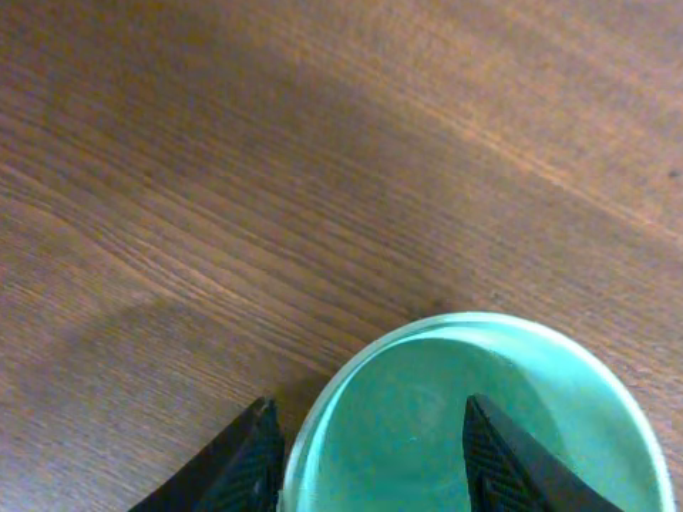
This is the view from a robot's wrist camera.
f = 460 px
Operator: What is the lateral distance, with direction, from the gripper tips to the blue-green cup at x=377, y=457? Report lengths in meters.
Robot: Right by 0.001 m
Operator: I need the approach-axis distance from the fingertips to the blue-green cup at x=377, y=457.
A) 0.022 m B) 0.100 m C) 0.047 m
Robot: C) 0.047 m
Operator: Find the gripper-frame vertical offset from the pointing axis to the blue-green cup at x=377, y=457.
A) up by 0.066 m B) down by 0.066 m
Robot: B) down by 0.066 m
